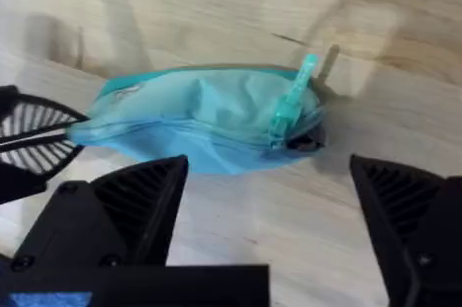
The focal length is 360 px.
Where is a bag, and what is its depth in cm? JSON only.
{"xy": [231, 116], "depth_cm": 27.1}
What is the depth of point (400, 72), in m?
0.303
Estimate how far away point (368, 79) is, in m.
0.311
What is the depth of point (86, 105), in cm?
39.5
